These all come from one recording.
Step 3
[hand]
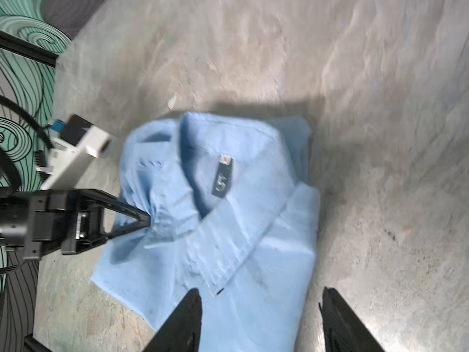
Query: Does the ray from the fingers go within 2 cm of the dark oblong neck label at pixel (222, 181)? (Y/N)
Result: N.
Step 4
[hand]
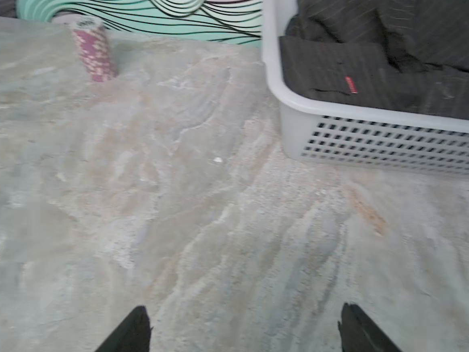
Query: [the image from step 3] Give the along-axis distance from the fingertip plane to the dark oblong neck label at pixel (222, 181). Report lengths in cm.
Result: 14.2 cm.
